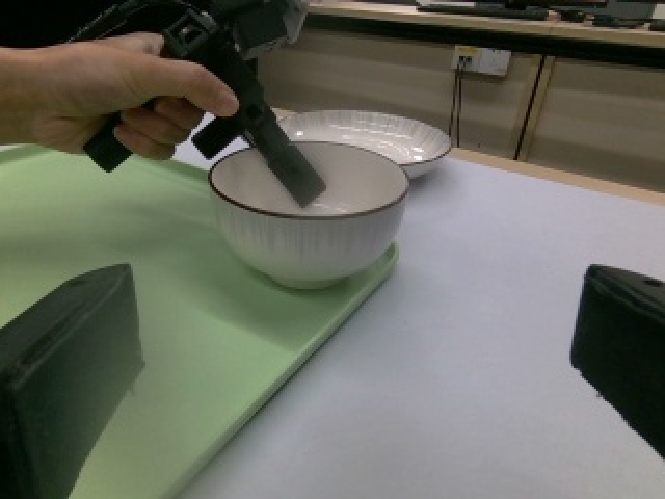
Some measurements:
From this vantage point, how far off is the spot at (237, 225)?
The spot at (237, 225) is at a depth of 23.4 cm.
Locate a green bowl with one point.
I can't see the green bowl here.
